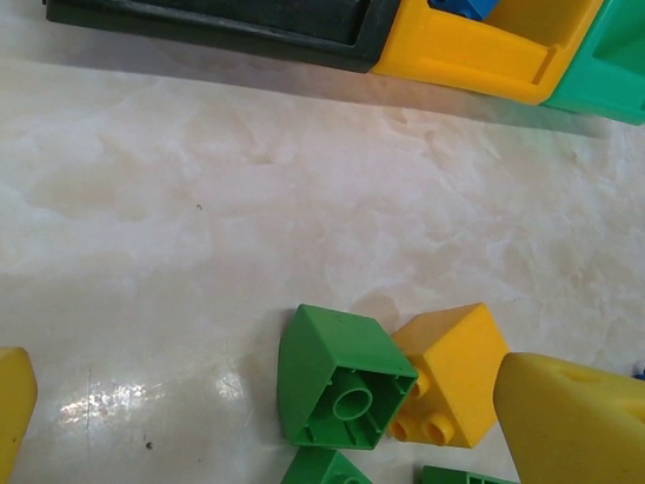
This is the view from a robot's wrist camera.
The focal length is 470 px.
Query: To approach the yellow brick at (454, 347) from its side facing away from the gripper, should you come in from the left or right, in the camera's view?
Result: right
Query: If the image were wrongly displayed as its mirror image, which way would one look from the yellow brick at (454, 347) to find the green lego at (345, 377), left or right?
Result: right
